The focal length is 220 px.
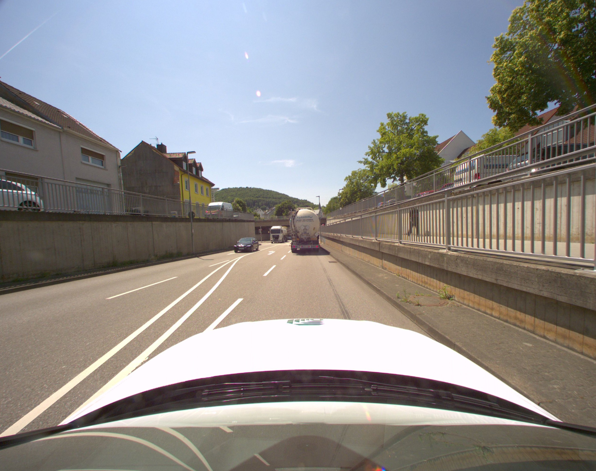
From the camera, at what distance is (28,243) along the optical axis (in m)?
7.78

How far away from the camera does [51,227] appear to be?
846cm

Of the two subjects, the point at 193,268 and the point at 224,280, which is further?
the point at 193,268

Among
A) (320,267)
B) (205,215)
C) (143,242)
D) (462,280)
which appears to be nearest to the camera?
(462,280)

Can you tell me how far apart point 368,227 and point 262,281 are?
576 cm

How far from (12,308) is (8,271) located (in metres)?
3.69

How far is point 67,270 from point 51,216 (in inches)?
86.6

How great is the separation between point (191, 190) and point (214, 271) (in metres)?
30.4

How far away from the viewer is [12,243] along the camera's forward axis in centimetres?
734

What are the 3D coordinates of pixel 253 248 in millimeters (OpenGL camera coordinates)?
(-4902, -1386, -22387)

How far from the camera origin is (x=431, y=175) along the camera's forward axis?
11.5 metres

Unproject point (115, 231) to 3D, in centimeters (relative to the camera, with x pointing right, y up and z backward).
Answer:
(-951, 11, -1136)

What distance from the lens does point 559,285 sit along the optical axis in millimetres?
2533

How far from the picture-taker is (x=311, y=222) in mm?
18059

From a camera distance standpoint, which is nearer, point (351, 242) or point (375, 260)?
point (375, 260)

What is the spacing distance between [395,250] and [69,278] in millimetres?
11457

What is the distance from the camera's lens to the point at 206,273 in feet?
30.8

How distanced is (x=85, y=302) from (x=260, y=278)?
464 cm

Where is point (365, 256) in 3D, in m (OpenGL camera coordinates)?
(3.16, -1.07, -11.12)

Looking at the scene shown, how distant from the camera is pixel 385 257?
27.4 ft

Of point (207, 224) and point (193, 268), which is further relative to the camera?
point (207, 224)

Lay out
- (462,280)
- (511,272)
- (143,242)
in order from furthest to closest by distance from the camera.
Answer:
(143,242), (462,280), (511,272)

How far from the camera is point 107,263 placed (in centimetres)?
1082
